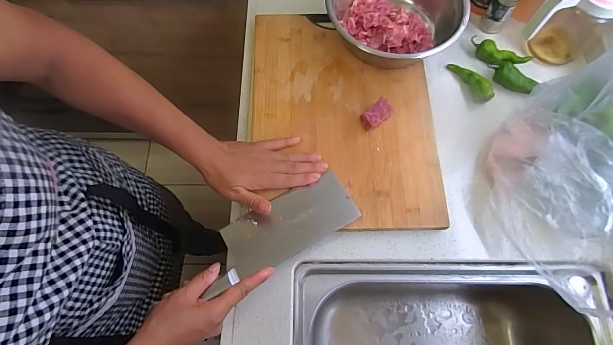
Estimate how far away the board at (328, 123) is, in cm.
54.7
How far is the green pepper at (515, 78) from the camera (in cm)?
57.8
